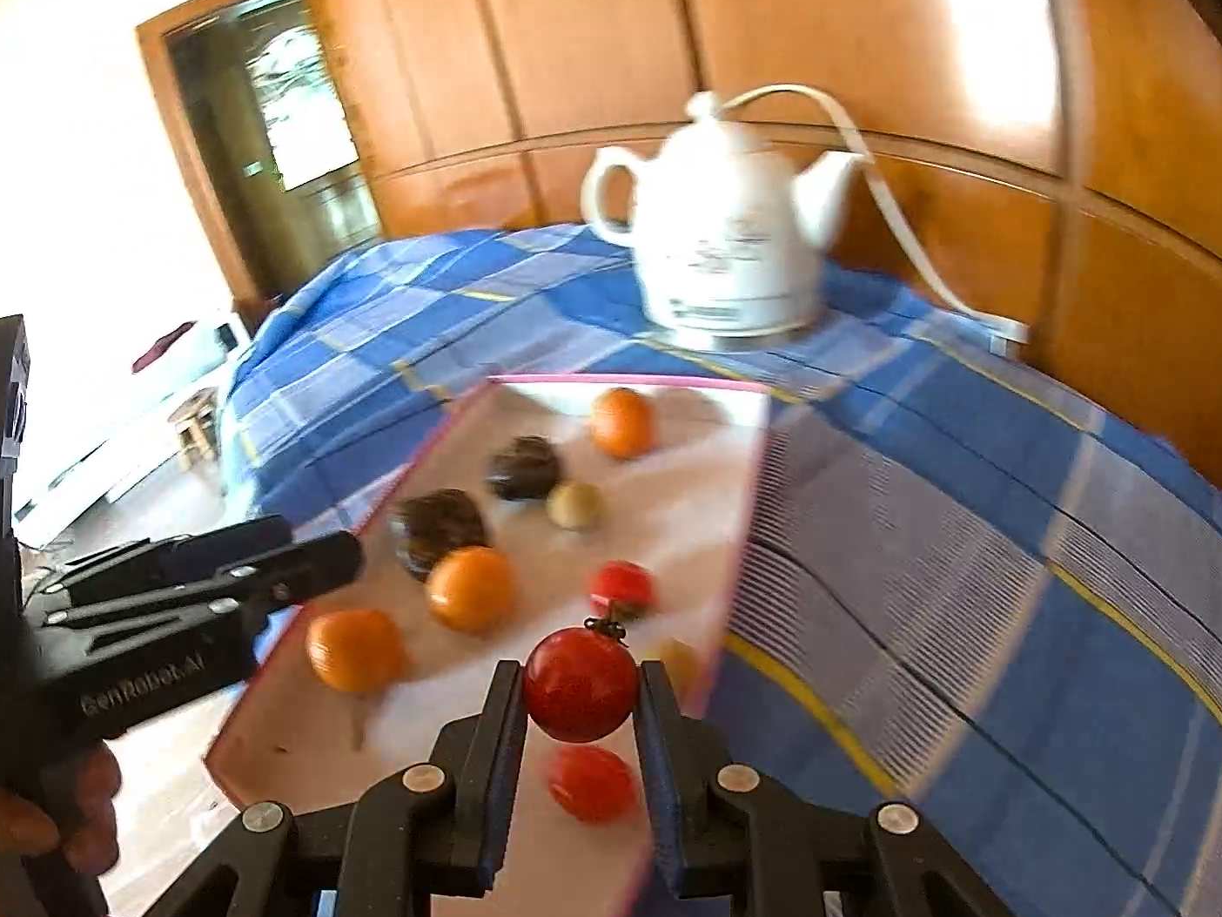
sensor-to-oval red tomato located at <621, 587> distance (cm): 21.1
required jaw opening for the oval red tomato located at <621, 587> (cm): 2.6
